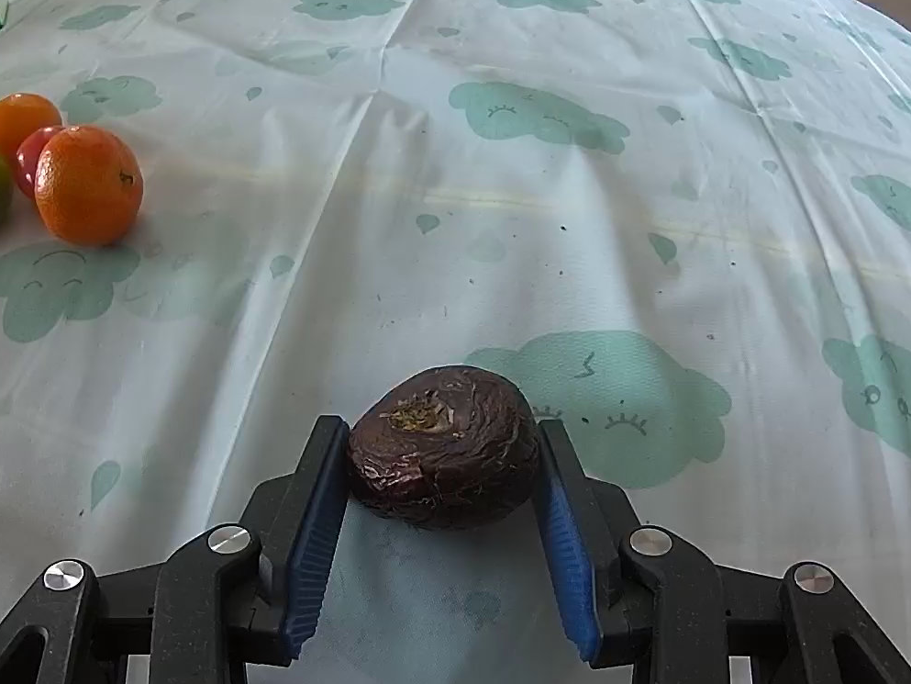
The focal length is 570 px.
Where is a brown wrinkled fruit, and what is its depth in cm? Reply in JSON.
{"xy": [442, 450], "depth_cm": 10.0}
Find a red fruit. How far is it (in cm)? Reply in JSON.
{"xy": [29, 151], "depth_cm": 16.6}
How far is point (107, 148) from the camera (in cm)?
15.2
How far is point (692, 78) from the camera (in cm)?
24.7
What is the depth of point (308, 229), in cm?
17.2
